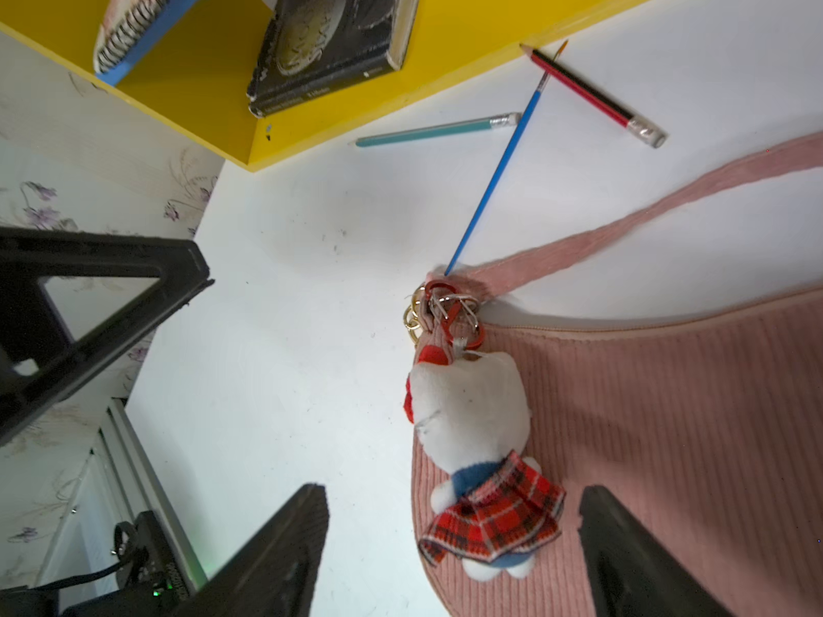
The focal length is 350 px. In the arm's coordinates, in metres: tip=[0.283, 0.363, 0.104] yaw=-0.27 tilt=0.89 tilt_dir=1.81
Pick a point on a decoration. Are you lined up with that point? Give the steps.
Decoration: at (468, 411)
Spot straight below the gripper: (508, 479)
Gap right in the image ≈ -0.016 m
Gap up in the image ≈ 0.023 m
Image right, in the arm's axes = (cos(yaw), sin(yaw)) = (cos(-0.27), sin(-0.27)) = (0.964, -0.267)
Image up, in the arm's axes = (-sin(yaw), cos(yaw)) = (0.267, 0.964)
Move = gap right × image right + gap up × image up = -0.016 × (0.964, -0.267) + 0.023 × (0.267, 0.964) = (-0.009, 0.026) m
Goal = tip + move = (0.283, 0.363) + (-0.009, 0.026) = (0.274, 0.389) m
Distance to move = √((-0.009)² + 0.026²) = 0.028 m
Lined up (within 0.02 m)? 0.028 ≥ 0.02, so no
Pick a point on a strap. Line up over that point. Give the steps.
Strap: at (642, 214)
Spot straight below the gripper: (508, 479)
Gap right in the image ≈ 0.058 m
Gap up in the image ≈ 0.114 m
Image right, in the arm's axes = (cos(yaw), sin(yaw)) = (cos(-0.27), sin(-0.27)) = (0.964, -0.267)
Image up, in the arm's axes = (-sin(yaw), cos(yaw)) = (0.267, 0.964)
Move = gap right × image right + gap up × image up = 0.058 × (0.964, -0.267) + 0.114 × (0.267, 0.964) = (0.086, 0.094) m
Goal = tip + move = (0.283, 0.363) + (0.086, 0.094) = (0.369, 0.457) m
Distance to move = √(0.086² + 0.094²) = 0.127 m
Lined up to begin with (within 0.02 m)? 0.127 ≥ 0.02, so no
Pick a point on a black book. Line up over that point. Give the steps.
Black book: at (327, 47)
Spot straight below the gripper: (508, 479)
Gap right in the image ≈ -0.175 m
Gap up in the image ≈ 0.332 m
Image right, in the arm's axes = (cos(yaw), sin(yaw)) = (cos(-0.27), sin(-0.27)) = (0.964, -0.267)
Image up, in the arm's axes = (-sin(yaw), cos(yaw)) = (0.267, 0.964)
Move = gap right × image right + gap up × image up = -0.175 × (0.964, -0.267) + 0.332 × (0.267, 0.964) = (-0.080, 0.367) m
Goal = tip + move = (0.283, 0.363) + (-0.080, 0.367) = (0.203, 0.730) m
Distance to move = √((-0.080)² + 0.367²) = 0.376 m
Lined up to begin with (within 0.02 m)? 0.376 ≥ 0.02, so no
